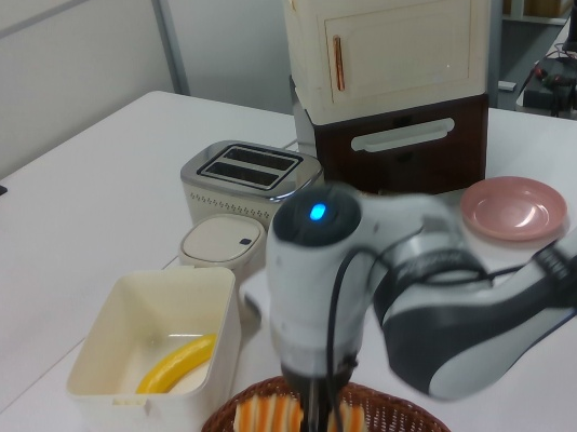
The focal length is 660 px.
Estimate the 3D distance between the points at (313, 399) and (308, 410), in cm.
2.1
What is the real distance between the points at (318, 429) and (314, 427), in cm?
1.3
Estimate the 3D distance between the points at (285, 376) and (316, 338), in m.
0.106
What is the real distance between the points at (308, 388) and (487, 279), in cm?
21.9
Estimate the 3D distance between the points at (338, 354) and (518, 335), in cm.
17.0
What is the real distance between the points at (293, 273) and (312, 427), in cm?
22.9
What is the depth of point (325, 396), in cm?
63.9
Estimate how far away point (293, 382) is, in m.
0.633
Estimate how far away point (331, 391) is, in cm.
63.6
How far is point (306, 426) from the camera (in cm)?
66.4
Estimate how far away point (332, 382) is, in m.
0.624
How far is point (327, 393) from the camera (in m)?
0.635
